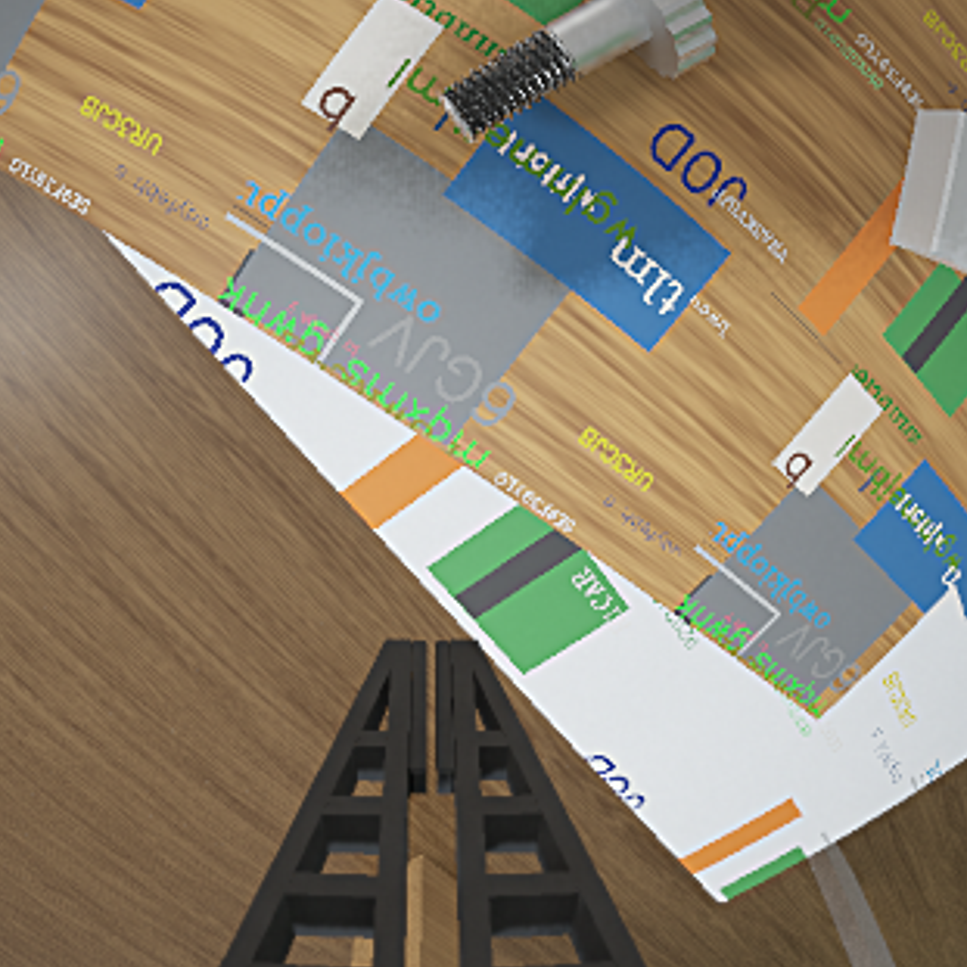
Question: how much sideways and how much vertical for the gripper to target the bolt
Don't use digits.
Answer: thirty-six millimetres to the right; ninety-five millimetres up

Question: How far to go forward till I'm level with the bolt? Don't use digits.
Answer: ninety-five millimetres

Question: Along the tool's pointing axis, how far past the tip is the spot at (614, 29)? Don't use digits.
Answer: ninety-five millimetres

Question: gripper has to go right for the spot at (614, 29)?
Answer: yes

Question: Needed: the hand-frame displacement taking the fingertips to the spot at (837, 216). Don't use digits.
Answer: one hundred seventeen millimetres to the right; fifty-eight millimetres up; one hundred twenty millimetres forward

Question: What horizontal-and-vertical displacement aligns the gripper with the spot at (85, 175)? Don't use digits.
Answer: ninety-six millimetres to the left; sixty-seven millimetres up

Question: Estimate how much forward motion is left before the fingertips draw level with the spot at (85, 175). Don't use digits.
Answer: one hundred twenty-two millimetres

